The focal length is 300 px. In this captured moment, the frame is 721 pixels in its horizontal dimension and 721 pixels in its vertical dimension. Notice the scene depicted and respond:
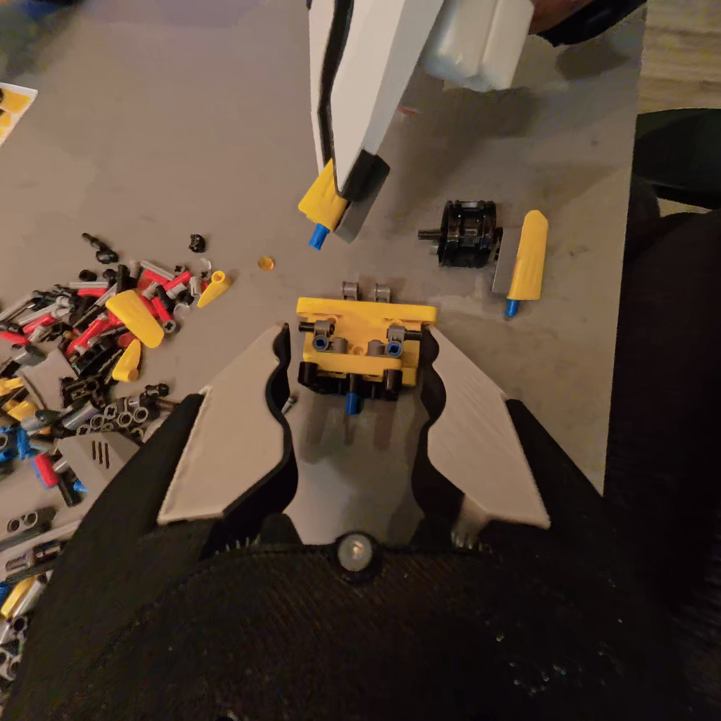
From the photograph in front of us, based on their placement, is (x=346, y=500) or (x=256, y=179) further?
(x=256, y=179)

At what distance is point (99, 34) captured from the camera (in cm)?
22.6

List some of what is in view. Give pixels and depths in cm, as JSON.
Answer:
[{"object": "grey table", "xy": [195, 156], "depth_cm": 19.2}, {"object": "small orange stud", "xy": [266, 263], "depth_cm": 16.9}, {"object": "blue pin", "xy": [512, 308], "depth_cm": 14.7}, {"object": "yellow-and-black brick assembly", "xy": [364, 343], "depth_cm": 14.3}]

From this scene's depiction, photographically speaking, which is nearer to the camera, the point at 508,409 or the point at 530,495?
the point at 530,495

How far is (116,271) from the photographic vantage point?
0.564 feet

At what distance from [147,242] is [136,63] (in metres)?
0.149

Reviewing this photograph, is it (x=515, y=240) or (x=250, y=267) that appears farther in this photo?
(x=250, y=267)

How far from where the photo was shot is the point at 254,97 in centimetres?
20.0

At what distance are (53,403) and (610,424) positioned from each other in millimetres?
279

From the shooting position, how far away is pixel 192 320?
16.6cm

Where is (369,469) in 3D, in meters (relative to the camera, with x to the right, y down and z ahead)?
(0.004, 0.051, 0.141)

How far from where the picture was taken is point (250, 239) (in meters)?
0.175

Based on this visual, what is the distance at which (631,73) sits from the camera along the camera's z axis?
179mm

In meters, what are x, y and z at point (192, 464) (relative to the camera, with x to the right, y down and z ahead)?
(-0.040, 0.025, 0.071)

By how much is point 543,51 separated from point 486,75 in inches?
5.97

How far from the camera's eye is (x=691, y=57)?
107.8 cm

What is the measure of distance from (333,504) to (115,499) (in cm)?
9.3

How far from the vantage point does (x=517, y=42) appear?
0.326 ft
